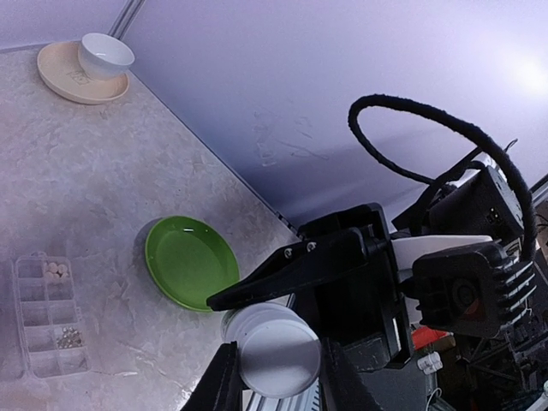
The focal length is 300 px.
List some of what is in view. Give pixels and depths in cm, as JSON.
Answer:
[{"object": "pill box", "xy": [47, 319], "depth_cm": 23.3}]

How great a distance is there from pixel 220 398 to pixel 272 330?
0.101 ft

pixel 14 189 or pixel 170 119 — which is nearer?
pixel 14 189

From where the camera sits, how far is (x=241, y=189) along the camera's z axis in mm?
629

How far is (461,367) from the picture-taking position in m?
2.52

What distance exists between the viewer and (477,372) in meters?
2.57

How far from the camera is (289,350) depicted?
0.09 m

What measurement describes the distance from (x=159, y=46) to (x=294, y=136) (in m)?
0.41

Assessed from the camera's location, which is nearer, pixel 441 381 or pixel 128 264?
pixel 128 264

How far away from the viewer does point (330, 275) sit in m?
0.14

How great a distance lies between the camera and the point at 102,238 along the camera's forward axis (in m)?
0.34

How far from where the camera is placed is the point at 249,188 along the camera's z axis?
0.67m

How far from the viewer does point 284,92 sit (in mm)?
626

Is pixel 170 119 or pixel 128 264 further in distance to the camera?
pixel 170 119

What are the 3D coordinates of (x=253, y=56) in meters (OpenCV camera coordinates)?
(-0.048, -0.329, 0.608)

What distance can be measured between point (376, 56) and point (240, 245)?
45.8cm

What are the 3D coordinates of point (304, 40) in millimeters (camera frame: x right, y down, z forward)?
(61, -344, 565)

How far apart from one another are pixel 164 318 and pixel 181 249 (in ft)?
0.36
